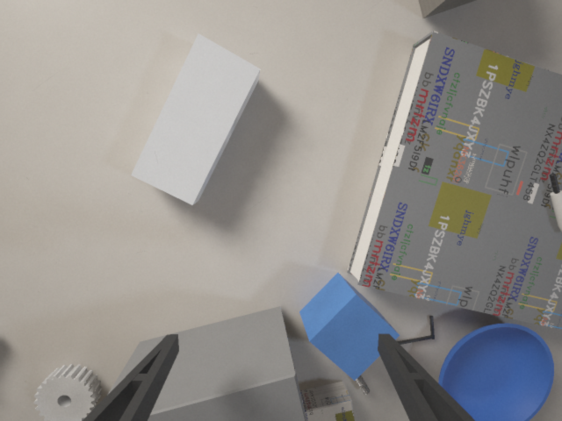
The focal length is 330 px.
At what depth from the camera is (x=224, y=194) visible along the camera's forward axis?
0.757ft

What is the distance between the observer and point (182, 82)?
194 millimetres

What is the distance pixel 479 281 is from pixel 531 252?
0.140 feet

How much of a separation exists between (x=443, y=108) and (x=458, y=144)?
0.026 m

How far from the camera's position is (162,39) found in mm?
213

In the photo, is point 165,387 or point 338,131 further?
point 338,131

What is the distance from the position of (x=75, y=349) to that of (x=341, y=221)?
21.5 centimetres

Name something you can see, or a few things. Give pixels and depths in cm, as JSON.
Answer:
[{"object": "gear", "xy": [68, 394], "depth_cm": 22.7}, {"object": "book", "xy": [469, 186], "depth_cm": 22.1}, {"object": "hex key", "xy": [421, 338], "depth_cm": 26.0}, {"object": "block", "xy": [197, 120], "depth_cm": 19.8}, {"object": "plug", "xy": [557, 200], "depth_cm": 22.2}, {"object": "bowl", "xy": [499, 373], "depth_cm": 26.9}]

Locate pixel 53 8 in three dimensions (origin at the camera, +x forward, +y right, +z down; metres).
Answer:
(0.204, -0.143, -0.127)

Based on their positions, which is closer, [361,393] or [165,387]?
[165,387]

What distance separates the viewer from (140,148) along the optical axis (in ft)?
0.724

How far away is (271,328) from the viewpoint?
0.216 meters

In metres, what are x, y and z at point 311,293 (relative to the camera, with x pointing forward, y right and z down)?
(0.248, 0.023, 0.063)

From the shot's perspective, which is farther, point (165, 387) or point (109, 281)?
point (109, 281)

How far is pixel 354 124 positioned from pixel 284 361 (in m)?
0.162

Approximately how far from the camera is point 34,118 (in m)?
0.212

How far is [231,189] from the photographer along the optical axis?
231mm

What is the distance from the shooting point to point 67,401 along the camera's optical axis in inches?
9.19
